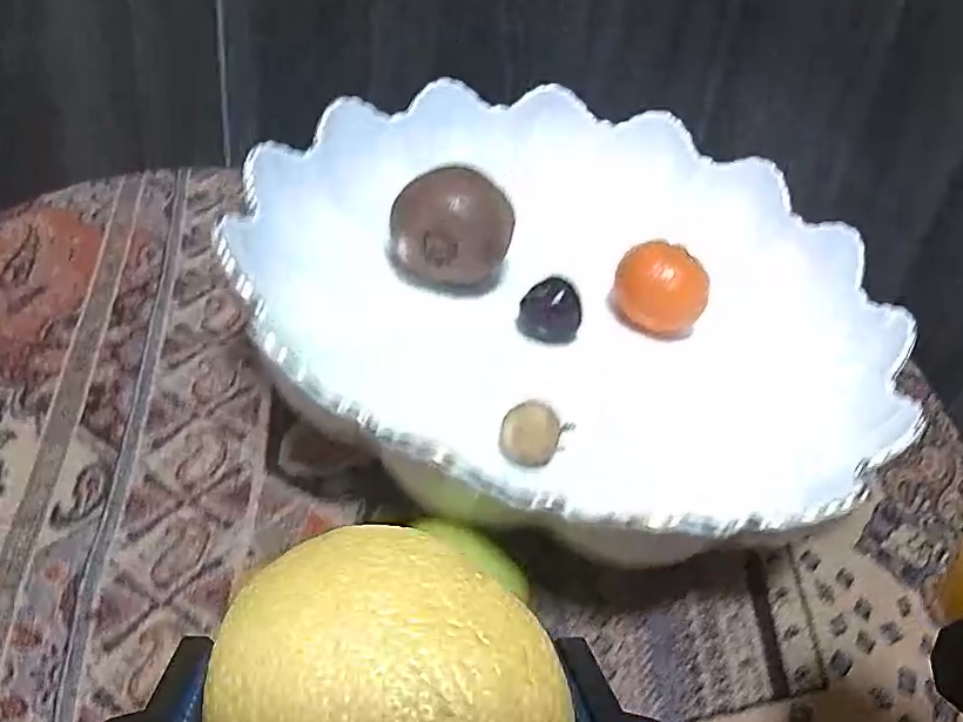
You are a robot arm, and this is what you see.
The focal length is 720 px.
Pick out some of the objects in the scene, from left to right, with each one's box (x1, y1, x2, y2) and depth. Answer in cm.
white scalloped bowl: [216, 80, 922, 566]; 25.4 cm
brown round fruit: [390, 164, 514, 290]; 29.2 cm
green fruit: [411, 517, 531, 602]; 19.4 cm
small beige fruit: [498, 400, 567, 467]; 24.9 cm
dark purple fruit: [517, 276, 582, 345]; 29.1 cm
orange fruit: [612, 239, 709, 336]; 29.4 cm

